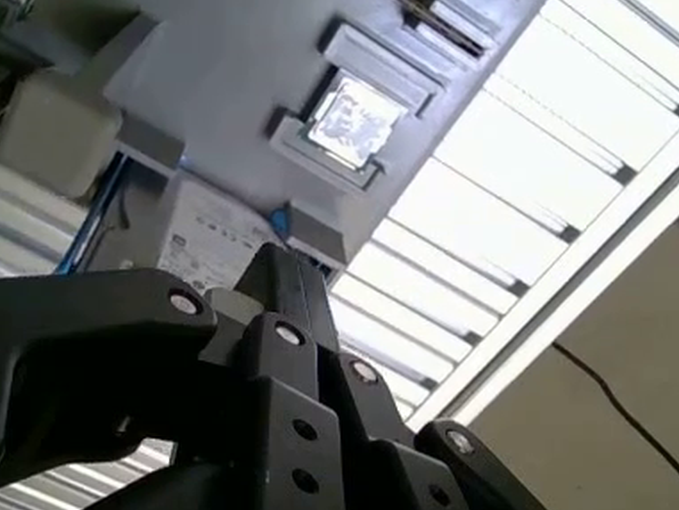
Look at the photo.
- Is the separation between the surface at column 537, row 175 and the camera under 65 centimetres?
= yes
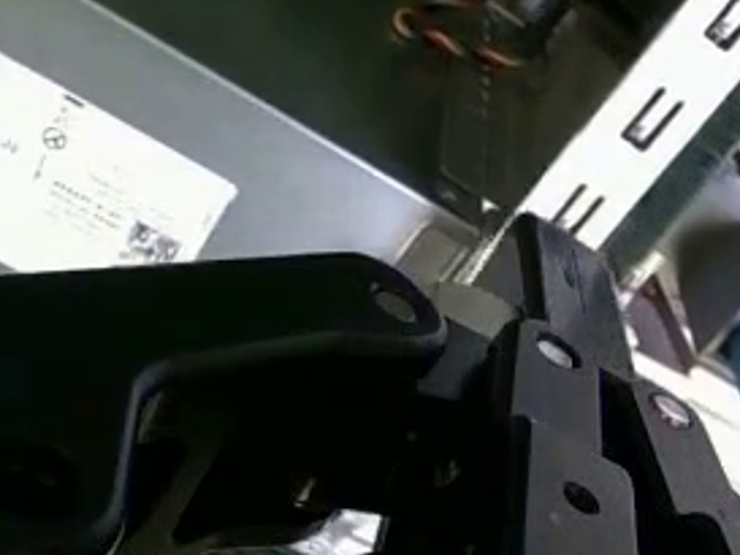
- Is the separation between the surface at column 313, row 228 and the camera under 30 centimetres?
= yes
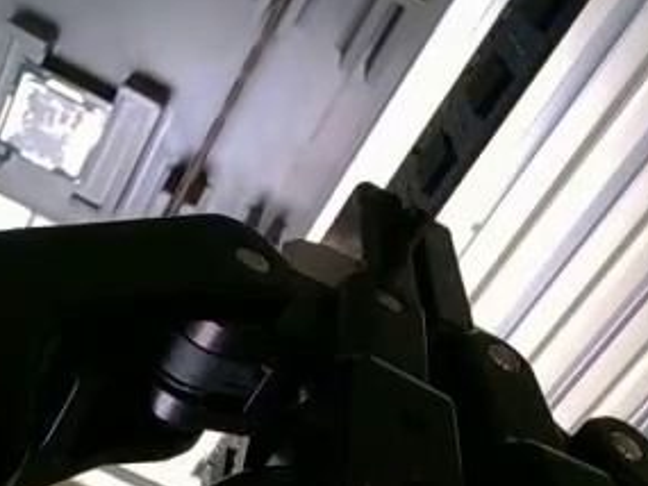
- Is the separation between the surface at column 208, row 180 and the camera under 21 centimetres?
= no
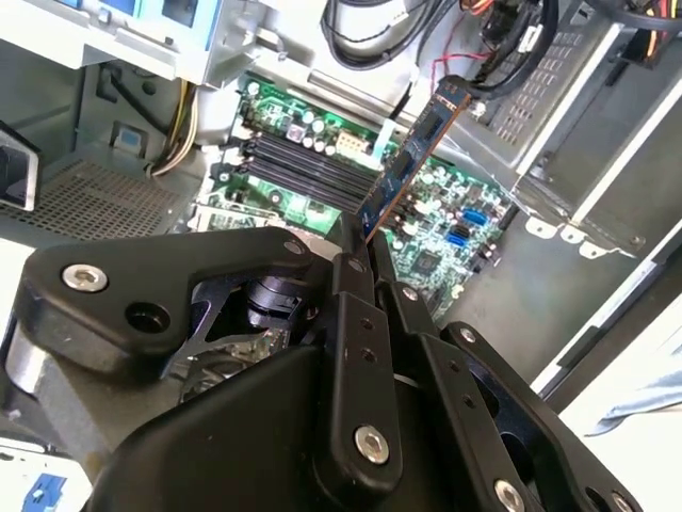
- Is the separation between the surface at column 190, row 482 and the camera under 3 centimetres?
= no
